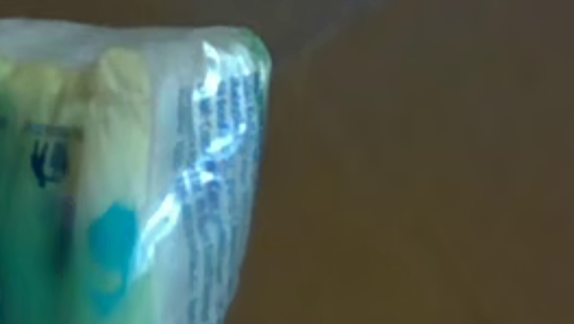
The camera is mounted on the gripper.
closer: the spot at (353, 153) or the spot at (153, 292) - the spot at (153, 292)
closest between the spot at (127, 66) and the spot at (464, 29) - the spot at (127, 66)
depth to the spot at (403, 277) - 25.6 cm
